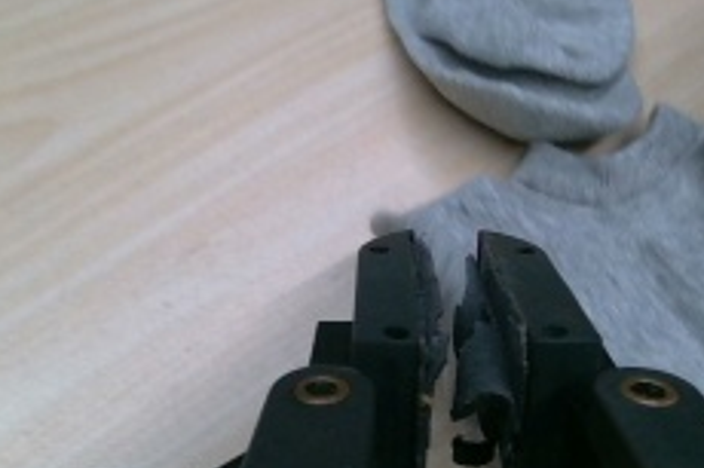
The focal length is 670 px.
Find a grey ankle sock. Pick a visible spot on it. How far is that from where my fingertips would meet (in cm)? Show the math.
Where the fingertips would meet: at (445, 301), depth ≈ 11.4 cm
Grey ankle sock: at (512, 26), depth ≈ 19.5 cm
Ahead = object depth - fingertip depth = 19.5 - 11.4 = 8.1 cm
Right of the fingertips ≈ 2.7 cm
Down from the fingertips ≈ -7.6 cm
Total distance = √(ahead² + right² + down²) = √(8.1² + 2.7² + (-7.6)²) = 11.4 cm
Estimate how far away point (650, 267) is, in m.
0.177
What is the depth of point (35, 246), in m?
0.164
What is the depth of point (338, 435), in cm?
6.3
